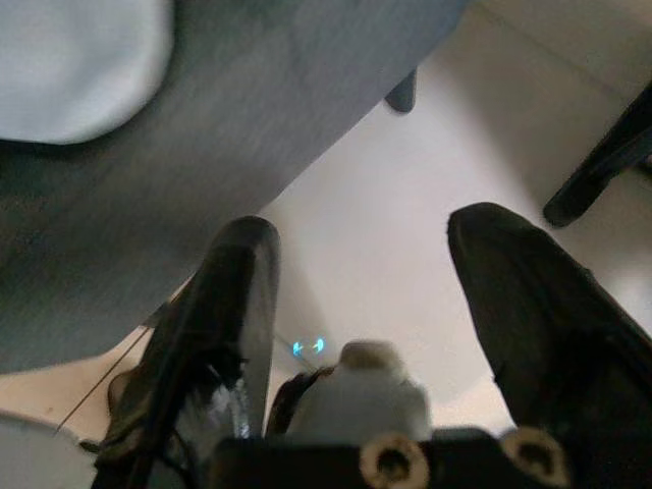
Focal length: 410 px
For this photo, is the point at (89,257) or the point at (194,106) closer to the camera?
The nearer one is the point at (194,106).
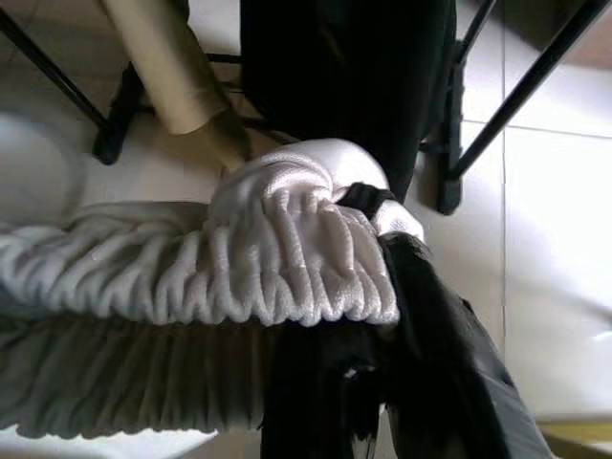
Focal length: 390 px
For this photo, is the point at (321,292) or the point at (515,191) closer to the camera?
The nearer one is the point at (321,292).
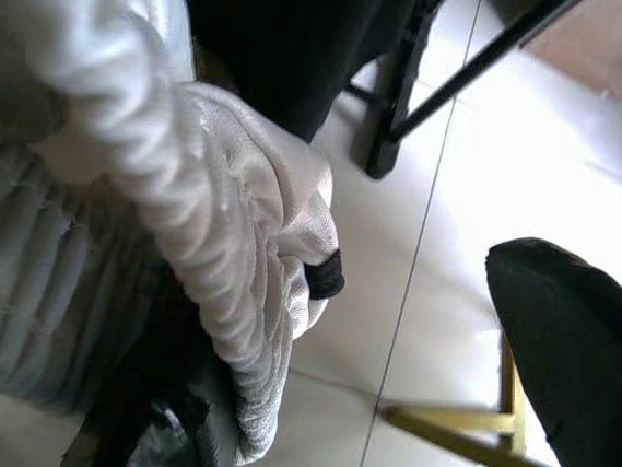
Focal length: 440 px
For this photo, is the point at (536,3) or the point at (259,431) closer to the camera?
The nearer one is the point at (259,431).
